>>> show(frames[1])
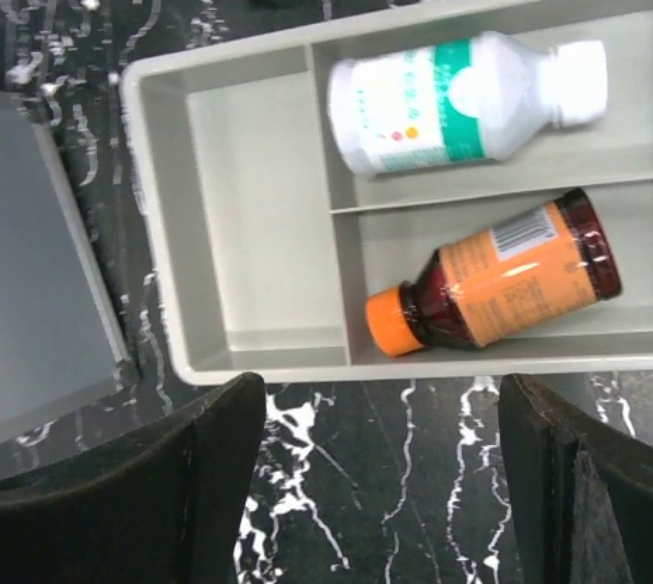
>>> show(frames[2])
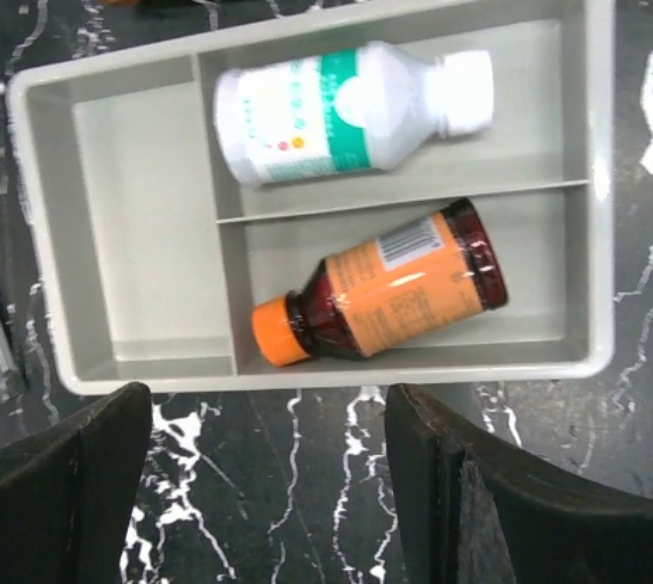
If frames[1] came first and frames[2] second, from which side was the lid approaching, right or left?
right

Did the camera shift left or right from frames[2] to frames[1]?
left

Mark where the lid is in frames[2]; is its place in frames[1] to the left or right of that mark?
right

